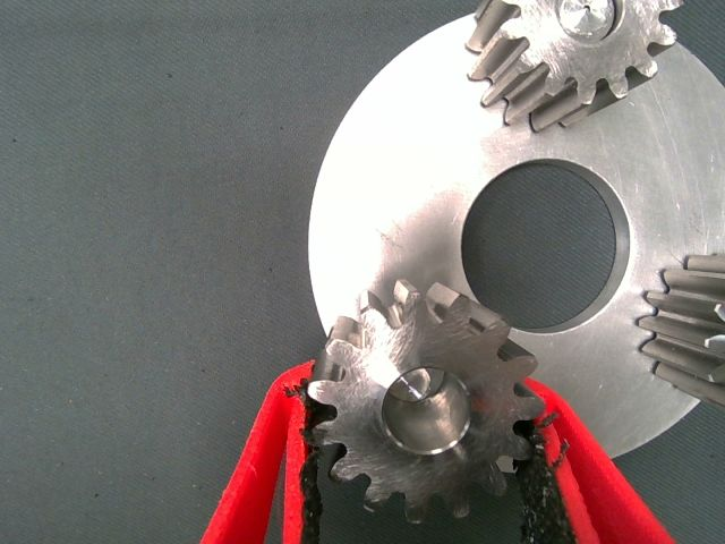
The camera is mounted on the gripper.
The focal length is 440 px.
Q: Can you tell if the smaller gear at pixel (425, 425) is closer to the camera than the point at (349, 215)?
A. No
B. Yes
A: B
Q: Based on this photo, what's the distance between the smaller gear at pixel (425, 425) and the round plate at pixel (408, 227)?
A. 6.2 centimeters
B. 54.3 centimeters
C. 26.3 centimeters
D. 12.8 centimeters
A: A
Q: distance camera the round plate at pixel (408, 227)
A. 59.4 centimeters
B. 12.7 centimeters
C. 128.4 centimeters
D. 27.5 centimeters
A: B
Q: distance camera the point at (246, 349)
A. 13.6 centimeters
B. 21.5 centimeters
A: A
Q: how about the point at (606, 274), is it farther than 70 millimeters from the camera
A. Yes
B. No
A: A
